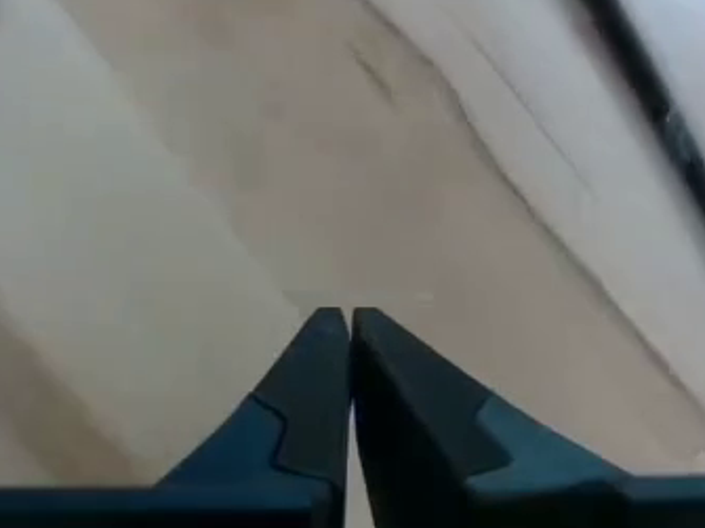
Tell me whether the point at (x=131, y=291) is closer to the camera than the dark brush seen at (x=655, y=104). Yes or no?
Yes.
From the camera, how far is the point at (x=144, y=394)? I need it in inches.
5.2 inches.
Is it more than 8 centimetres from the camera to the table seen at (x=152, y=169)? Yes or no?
Yes.
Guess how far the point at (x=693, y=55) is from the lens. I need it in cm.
16.7 centimetres.
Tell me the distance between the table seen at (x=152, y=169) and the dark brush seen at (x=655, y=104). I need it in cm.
11.5 centimetres.
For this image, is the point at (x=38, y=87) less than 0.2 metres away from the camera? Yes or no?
Yes.
